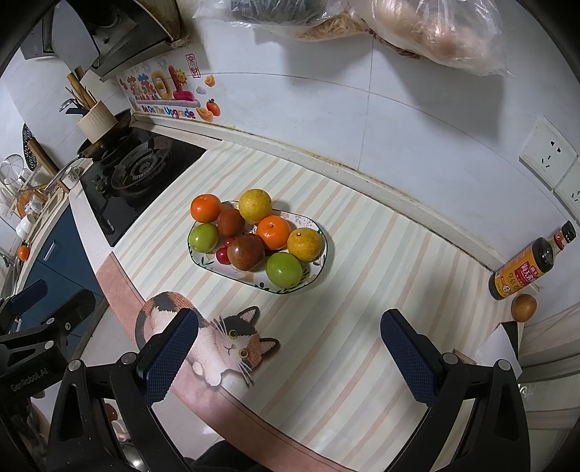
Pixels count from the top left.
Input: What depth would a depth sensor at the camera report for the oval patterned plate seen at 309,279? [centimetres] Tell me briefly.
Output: Its depth is about 37 cm.
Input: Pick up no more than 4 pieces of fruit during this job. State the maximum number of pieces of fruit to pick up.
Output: 4 pieces
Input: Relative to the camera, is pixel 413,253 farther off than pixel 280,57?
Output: Yes.
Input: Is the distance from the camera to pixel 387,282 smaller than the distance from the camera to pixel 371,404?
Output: No.
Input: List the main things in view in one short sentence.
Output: There is a plate of round fruit, a striped table with a cat picture, a black stove, a bottle, plastic bags, a wall outlet and black gripper arms.
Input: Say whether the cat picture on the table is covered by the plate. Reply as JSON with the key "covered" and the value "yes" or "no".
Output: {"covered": "no"}
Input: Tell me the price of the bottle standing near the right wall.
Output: Can't tell from the photo.
